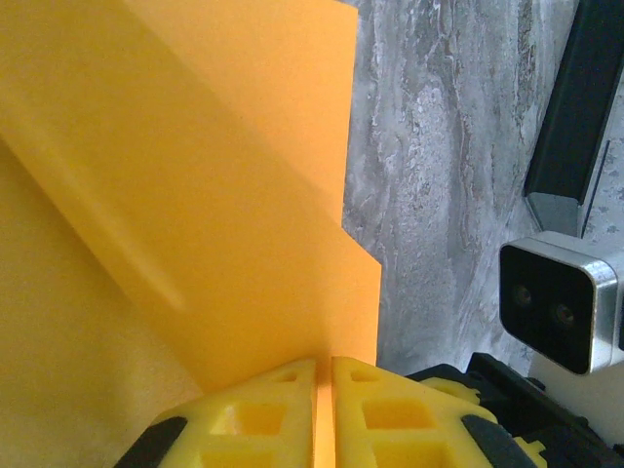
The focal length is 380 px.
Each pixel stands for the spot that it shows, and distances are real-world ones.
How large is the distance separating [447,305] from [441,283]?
29 mm

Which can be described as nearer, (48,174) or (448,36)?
(48,174)

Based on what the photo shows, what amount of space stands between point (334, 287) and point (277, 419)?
1.40 inches

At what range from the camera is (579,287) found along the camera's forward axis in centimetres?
12.5

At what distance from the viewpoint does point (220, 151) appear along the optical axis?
0.216ft

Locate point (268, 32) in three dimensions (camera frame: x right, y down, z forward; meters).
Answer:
(-0.009, -0.036, 0.068)

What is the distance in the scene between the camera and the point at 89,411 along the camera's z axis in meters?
0.07

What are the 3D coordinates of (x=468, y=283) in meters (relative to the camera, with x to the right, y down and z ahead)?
(0.102, 0.033, 0.256)

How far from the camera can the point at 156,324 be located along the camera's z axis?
66 millimetres

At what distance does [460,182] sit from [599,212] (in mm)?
560

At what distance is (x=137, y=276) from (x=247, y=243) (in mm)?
20

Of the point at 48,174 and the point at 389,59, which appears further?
the point at 389,59

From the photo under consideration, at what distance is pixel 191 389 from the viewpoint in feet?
0.26

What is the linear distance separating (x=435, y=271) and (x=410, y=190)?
6.3cm

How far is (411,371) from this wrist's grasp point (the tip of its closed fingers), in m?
0.13

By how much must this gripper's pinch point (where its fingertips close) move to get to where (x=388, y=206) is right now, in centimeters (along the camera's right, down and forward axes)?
(2.4, -4.5, 4.2)

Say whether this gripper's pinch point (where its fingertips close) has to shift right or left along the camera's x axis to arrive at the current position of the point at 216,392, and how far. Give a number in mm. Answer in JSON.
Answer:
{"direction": "left", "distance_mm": 20}

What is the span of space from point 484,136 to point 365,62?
127mm

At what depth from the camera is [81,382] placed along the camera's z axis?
6.2 centimetres

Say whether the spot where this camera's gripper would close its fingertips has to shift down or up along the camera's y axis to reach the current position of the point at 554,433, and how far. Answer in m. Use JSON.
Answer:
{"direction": "down", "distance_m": 0.034}

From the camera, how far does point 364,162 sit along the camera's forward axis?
0.12 metres

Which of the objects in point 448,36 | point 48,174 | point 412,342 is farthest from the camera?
point 412,342

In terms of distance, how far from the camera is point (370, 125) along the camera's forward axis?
0.369 ft

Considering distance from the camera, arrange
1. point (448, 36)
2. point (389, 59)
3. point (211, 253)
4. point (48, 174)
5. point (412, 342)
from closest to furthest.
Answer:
point (48, 174)
point (211, 253)
point (389, 59)
point (448, 36)
point (412, 342)

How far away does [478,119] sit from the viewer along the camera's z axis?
18.8cm

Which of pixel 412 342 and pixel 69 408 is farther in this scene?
pixel 412 342

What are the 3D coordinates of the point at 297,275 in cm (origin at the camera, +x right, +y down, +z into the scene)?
(-0.4, 0.9, 8.5)
